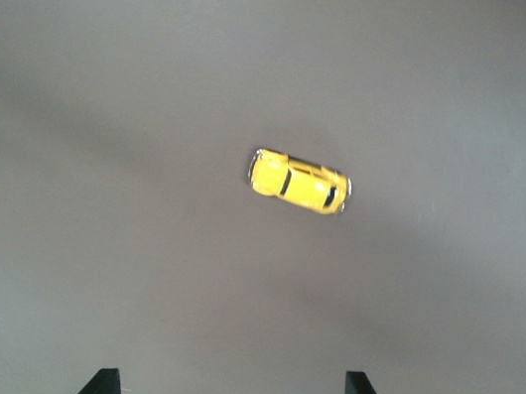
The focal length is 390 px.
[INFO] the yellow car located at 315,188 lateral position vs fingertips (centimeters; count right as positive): +6.9
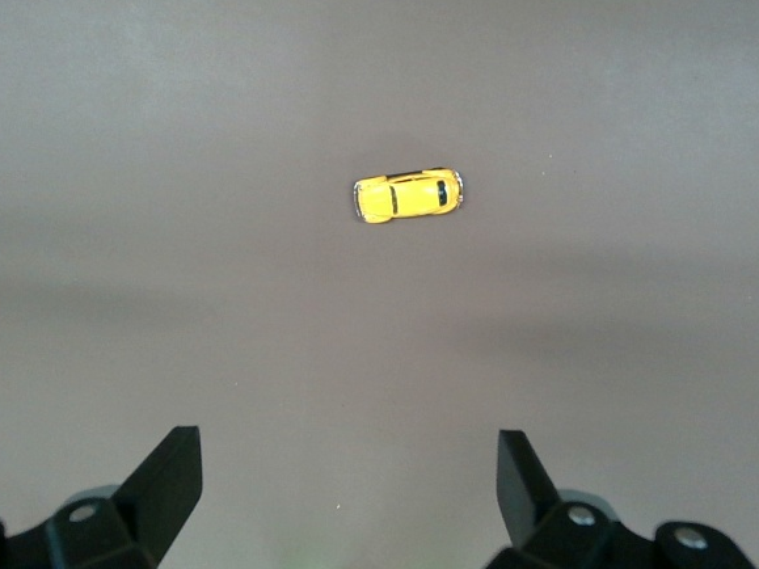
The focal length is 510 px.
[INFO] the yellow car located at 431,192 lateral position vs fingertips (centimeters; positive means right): +5.9
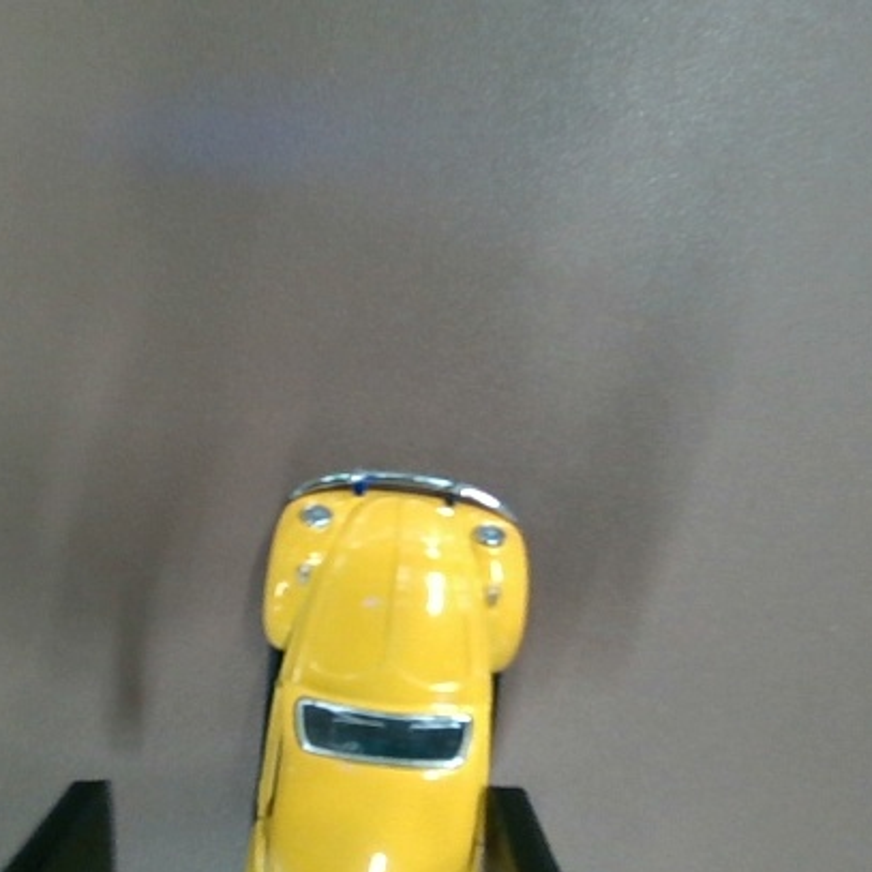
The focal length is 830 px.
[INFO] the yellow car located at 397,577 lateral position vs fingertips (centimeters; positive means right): +1.8
